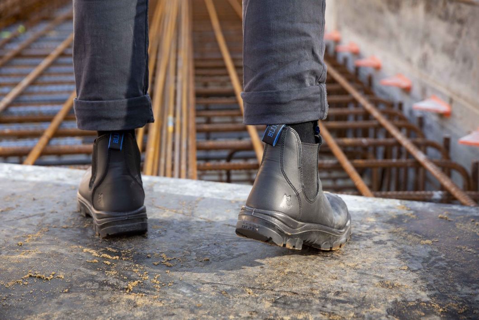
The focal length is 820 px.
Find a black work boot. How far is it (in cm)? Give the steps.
Location: (293, 198)
Edge pixels: (266, 127), (311, 245)
Size in the image = √((311 − 266)² + (245 − 127)²) = 126 px
Actual size ≈ 20.8 cm
Depth = focal length × actual size / size in the image = 820 × 20.8 / 126 = 135.4 cm
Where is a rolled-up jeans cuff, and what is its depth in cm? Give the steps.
Location: (286, 105)
Edge pixels: (245, 109), (327, 102)
Size in the image = √((327 − 245)² + (109 − 102)²) = 82 px
Actual size ≈ 13.3 cm
Depth = focal length × actual size / size in the image = 820 × 13.3 / 82 = 133.0 cm
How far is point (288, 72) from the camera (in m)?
1.302
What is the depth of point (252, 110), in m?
1.326
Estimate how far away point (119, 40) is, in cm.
140.4
